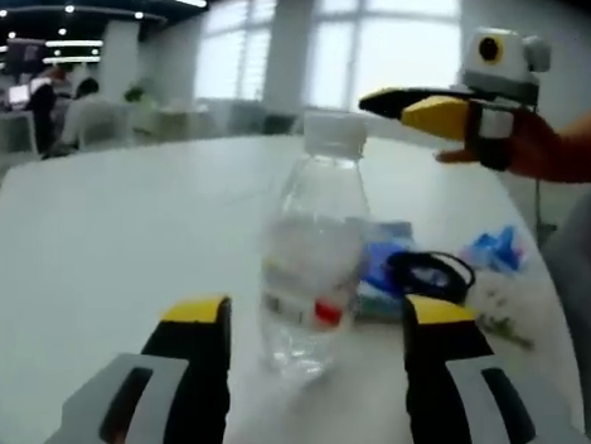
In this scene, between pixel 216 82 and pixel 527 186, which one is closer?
pixel 527 186

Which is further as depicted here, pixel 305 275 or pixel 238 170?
pixel 238 170

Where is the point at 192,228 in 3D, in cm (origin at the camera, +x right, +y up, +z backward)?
(-14.7, -1.3, -36.0)

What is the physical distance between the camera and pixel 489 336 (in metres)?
0.199

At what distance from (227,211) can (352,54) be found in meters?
2.723

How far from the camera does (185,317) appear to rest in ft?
0.307

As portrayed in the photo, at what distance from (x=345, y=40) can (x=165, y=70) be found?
3.961 m

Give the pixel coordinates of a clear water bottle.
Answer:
[310,256]

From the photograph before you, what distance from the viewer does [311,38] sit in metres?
2.579

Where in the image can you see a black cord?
[430,269]

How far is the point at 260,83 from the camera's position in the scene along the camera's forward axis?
316.9 centimetres

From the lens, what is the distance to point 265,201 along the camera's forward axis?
495 millimetres

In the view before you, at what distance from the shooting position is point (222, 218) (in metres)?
0.404

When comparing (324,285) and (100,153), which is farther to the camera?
(100,153)

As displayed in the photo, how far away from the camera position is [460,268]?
0.324 metres

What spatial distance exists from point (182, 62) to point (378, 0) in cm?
367.5

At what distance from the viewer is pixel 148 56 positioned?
4.205m

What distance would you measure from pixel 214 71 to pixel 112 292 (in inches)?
168.51

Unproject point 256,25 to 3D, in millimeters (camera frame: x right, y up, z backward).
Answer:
(-598, 2668, -2941)
